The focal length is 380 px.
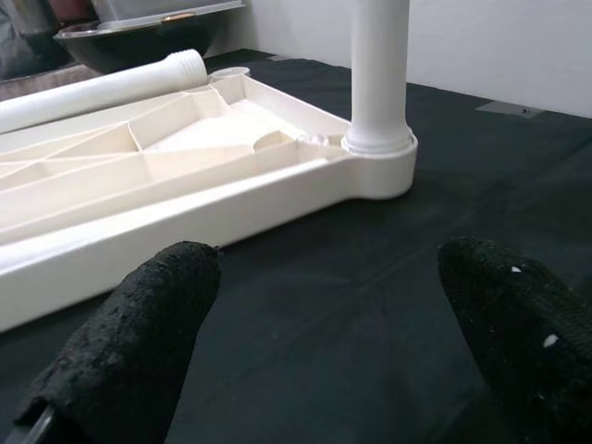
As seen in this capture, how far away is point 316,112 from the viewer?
357 mm

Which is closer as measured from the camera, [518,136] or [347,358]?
[347,358]

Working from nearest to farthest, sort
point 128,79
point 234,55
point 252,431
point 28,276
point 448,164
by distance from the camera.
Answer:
point 252,431, point 28,276, point 448,164, point 128,79, point 234,55

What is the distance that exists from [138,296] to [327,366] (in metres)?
0.119

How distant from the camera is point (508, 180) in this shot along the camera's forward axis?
28.3 centimetres

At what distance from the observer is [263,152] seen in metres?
0.287

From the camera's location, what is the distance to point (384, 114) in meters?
0.261

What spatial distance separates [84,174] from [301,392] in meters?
0.225

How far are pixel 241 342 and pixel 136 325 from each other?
0.421 ft

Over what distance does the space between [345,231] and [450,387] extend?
0.118 m

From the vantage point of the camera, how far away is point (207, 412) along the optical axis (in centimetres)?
15.6

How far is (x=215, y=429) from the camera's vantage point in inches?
5.90

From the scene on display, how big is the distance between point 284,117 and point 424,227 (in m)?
0.234

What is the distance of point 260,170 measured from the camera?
29.1 centimetres

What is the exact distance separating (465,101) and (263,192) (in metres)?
0.311

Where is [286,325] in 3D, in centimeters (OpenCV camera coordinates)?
(-0.8, 5.2, 19.0)

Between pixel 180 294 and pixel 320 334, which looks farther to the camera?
pixel 320 334

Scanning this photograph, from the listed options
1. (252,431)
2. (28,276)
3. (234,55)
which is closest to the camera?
(252,431)

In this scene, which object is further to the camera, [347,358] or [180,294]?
[347,358]

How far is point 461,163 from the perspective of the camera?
31.1 cm

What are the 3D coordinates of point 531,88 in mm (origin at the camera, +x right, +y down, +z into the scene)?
(239, -139, 391)

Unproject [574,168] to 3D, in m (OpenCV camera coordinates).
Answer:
(0.210, -0.041, 0.289)

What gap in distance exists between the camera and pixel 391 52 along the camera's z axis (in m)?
0.237
